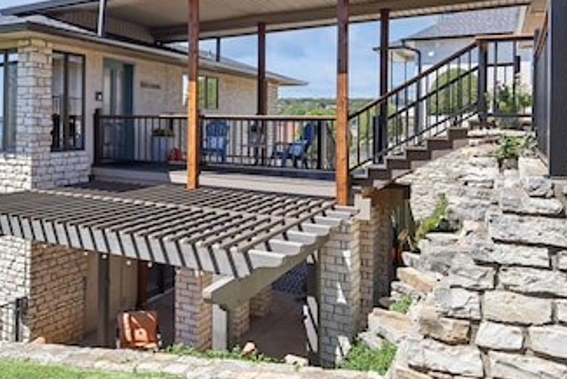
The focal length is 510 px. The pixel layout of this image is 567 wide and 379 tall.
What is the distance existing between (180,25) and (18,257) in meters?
6.54

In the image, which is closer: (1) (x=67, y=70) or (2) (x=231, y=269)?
(2) (x=231, y=269)

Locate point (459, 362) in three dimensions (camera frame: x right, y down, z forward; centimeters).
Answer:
(118, 116, 380)

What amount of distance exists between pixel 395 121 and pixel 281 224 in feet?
10.9

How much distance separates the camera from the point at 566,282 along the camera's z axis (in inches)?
137

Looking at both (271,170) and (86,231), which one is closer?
(86,231)

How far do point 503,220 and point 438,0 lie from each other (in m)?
7.09

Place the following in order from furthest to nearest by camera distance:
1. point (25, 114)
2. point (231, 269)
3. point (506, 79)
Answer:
point (506, 79)
point (25, 114)
point (231, 269)

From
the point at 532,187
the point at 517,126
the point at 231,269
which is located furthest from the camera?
the point at 517,126

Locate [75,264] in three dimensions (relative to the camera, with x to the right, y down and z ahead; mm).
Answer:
(-4251, 1505, 10154)

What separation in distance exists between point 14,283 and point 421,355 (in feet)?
27.0

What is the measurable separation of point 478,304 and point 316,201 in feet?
14.3

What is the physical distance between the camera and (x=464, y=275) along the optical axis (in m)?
3.72

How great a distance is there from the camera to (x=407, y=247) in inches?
387

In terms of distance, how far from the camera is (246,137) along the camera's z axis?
10839 mm

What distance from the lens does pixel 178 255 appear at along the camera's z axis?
551 centimetres

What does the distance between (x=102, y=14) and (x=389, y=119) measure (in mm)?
5570

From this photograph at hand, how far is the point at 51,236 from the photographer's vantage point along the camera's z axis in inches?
258

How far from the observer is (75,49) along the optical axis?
9.77m

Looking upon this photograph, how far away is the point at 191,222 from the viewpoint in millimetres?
6453

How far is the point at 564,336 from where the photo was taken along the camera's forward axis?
3.53m

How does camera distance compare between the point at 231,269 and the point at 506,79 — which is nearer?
the point at 231,269

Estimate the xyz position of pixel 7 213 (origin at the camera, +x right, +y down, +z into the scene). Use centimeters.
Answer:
(-399, 35, 703)
